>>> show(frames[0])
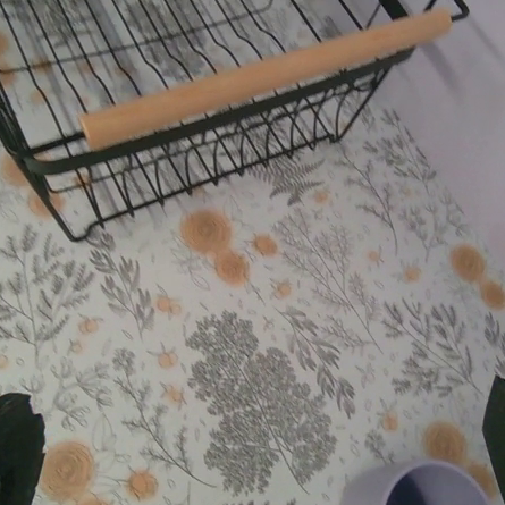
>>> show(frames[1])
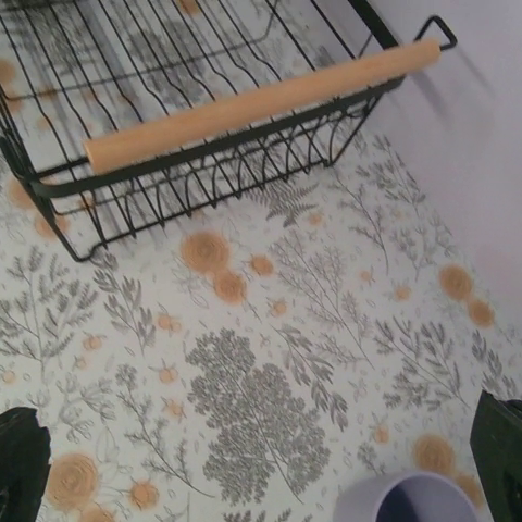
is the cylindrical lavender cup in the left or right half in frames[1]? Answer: Right
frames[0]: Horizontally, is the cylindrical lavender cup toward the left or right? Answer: Right
